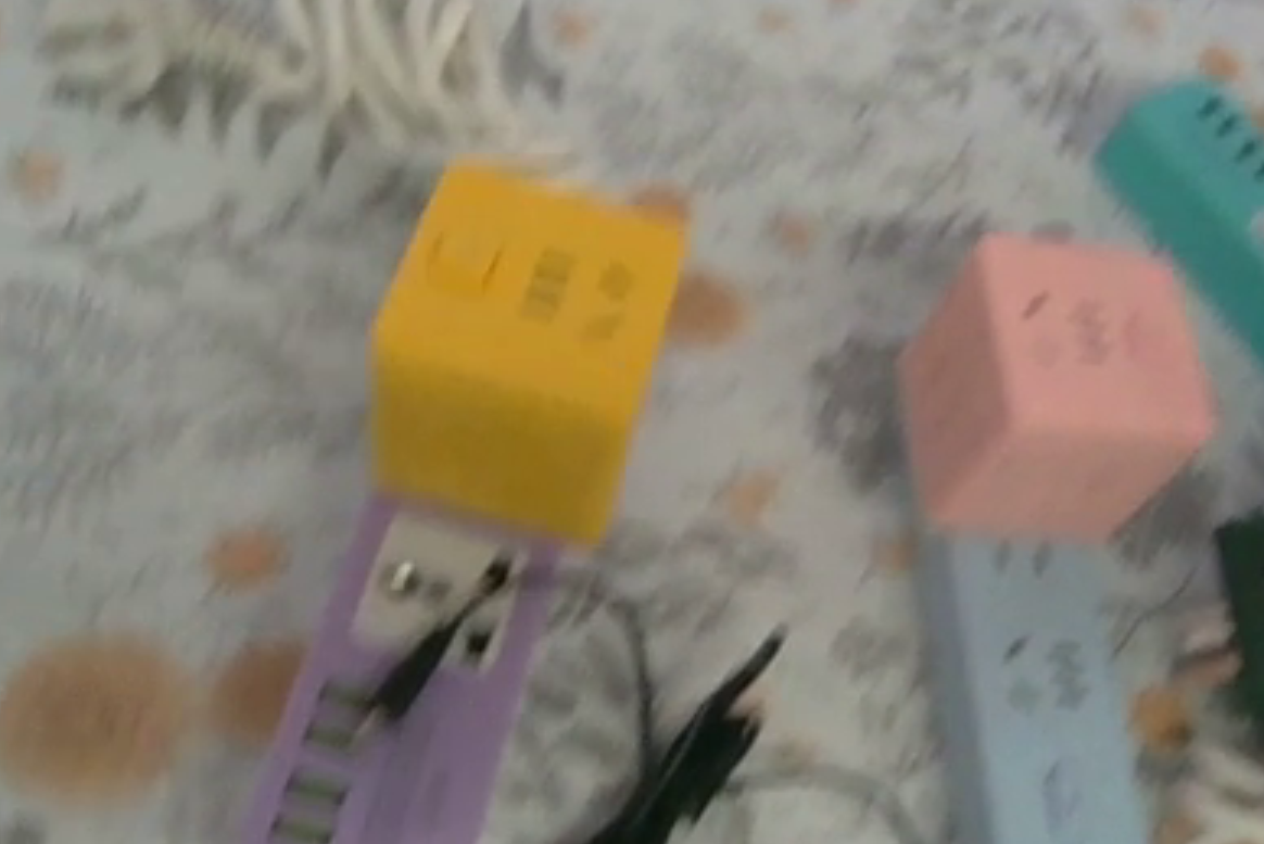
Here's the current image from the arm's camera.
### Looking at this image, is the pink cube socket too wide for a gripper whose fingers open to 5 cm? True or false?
true

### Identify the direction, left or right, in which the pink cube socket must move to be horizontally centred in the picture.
left

